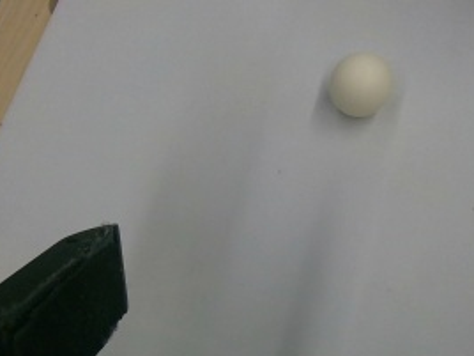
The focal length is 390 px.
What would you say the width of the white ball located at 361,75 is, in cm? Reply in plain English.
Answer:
The real width of the white ball located at 361,75 is roughly 3.9 cm.
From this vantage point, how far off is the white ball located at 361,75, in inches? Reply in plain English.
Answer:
The distance between the lens and the white ball located at 361,75 is 9.4 in.
